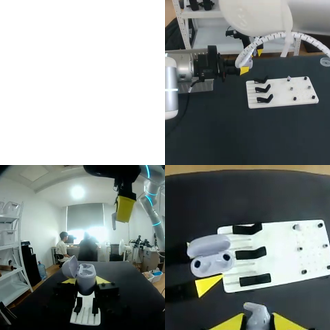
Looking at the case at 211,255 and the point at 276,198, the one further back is the point at 276,198.
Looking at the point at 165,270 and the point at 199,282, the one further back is the point at 165,270.
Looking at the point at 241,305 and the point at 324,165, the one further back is the point at 324,165.
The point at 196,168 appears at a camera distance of 1.315 m.
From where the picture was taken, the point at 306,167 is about 1.440 m away.
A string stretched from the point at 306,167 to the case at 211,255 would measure 1.599 m.
